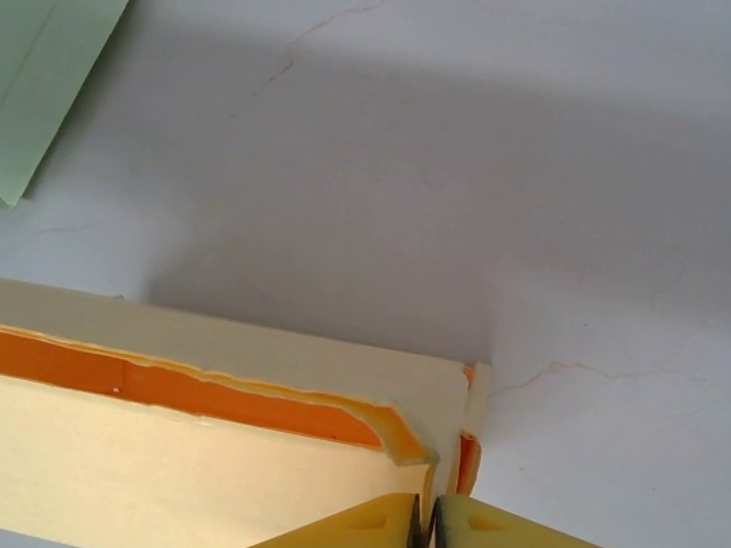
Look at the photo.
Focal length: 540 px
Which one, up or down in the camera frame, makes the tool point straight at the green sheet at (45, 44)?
Up.
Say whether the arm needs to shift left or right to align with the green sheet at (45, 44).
Left.
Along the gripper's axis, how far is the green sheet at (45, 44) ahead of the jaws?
About 20.3 cm.
